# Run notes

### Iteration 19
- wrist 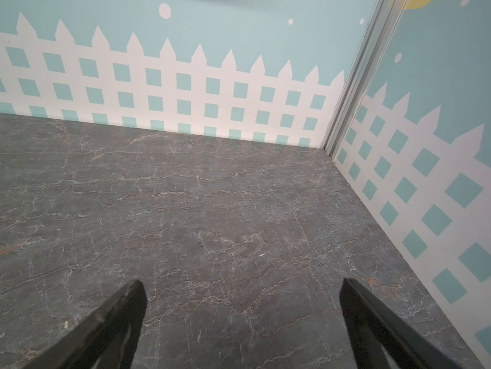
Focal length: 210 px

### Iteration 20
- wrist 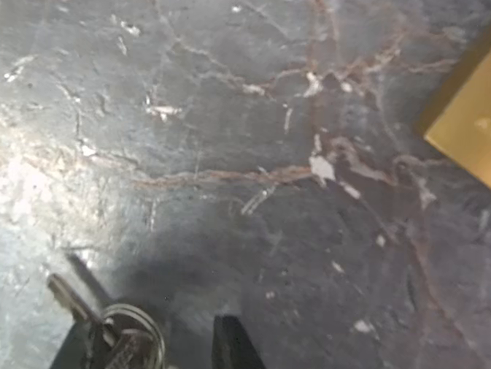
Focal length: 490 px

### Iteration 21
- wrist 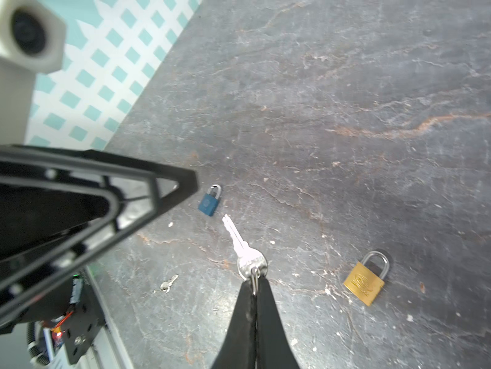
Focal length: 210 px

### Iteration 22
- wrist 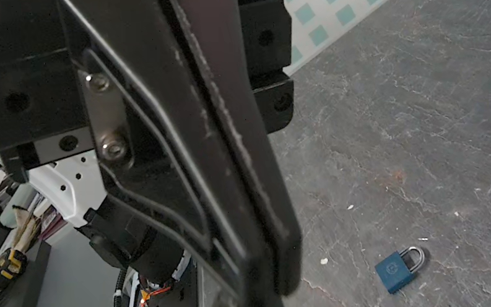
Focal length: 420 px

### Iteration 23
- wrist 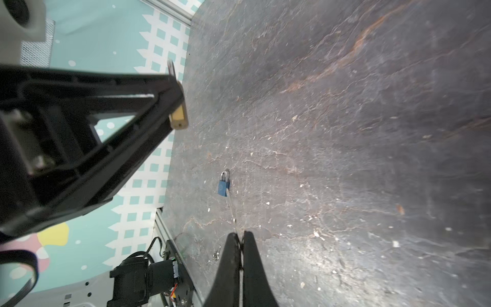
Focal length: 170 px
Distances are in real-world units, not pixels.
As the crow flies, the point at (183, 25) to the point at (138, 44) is 20 cm.
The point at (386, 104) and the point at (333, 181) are 8 cm apart.
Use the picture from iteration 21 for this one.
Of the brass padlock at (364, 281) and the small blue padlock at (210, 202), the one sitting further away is the small blue padlock.
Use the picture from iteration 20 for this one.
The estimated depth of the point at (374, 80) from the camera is 10 cm.
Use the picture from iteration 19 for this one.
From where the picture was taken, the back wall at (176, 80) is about 42 cm away.
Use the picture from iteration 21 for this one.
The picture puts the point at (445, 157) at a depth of 18 cm.
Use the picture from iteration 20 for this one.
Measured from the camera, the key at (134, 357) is 11 cm away.
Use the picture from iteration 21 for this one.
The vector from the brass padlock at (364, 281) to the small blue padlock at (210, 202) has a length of 20 cm.
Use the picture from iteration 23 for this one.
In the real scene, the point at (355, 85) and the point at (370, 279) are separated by 16 cm, point to point.
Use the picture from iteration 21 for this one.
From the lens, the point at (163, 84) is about 50 cm away.
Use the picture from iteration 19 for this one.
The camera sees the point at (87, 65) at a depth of 39 cm.
